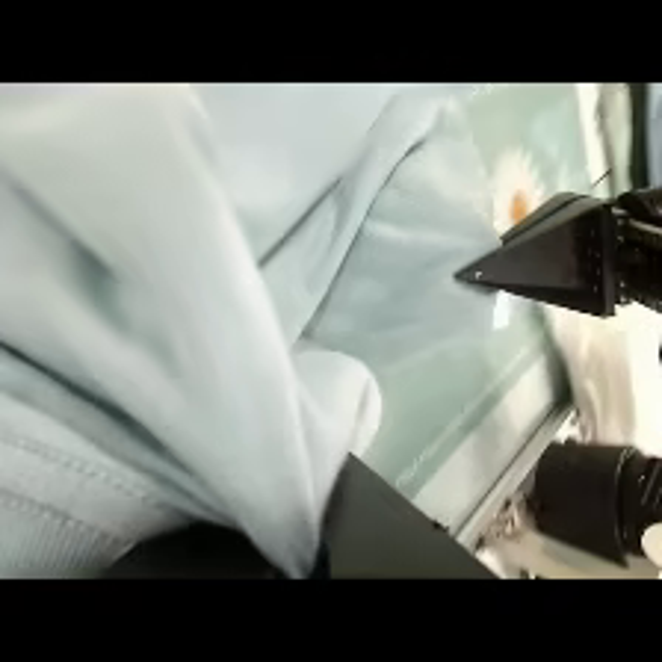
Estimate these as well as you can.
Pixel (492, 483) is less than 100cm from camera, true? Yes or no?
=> Yes
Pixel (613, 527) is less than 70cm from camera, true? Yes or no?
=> Yes
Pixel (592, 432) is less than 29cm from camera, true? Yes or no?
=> No
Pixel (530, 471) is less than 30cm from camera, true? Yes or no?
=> No
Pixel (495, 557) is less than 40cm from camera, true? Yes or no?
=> No
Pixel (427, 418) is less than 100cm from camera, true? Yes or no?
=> Yes
